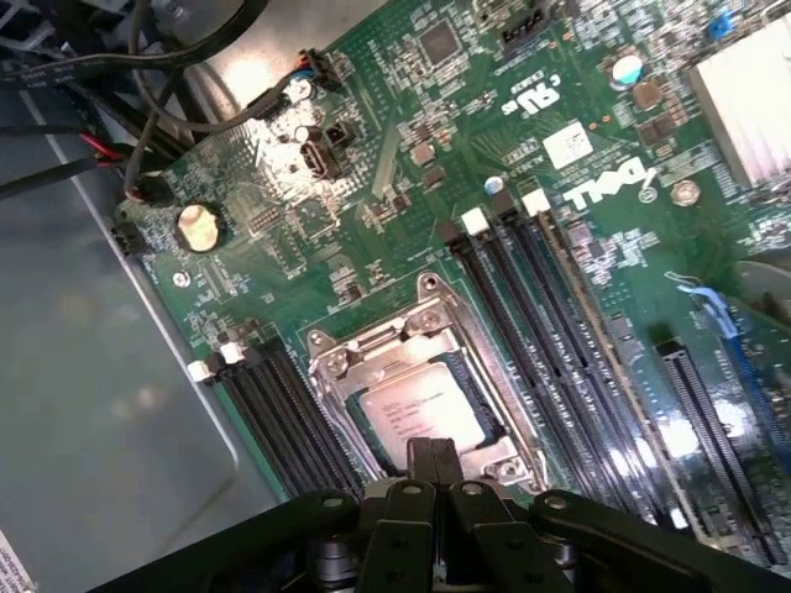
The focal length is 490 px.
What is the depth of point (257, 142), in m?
0.199
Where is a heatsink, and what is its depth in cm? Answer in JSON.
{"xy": [743, 100], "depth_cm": 14.4}
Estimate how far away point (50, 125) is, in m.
0.218
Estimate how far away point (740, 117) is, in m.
0.145
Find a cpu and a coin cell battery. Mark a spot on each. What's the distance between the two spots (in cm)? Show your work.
Cpu: pixel (414, 414), depth ≈ 20.0 cm
Coin cell battery: pixel (197, 225), depth ≈ 21.0 cm
Difference in the image plane ≈ 12.3 cm
Depth difference = 21.0 - 20.0 = 1.0 cm
Distance = sqrt(difference in the image plane^2 + depth difference^2) = sqrt(12.3^2 + 1.0^2) = 12.3 cm
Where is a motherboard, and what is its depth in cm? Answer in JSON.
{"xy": [266, 162], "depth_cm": 20.0}
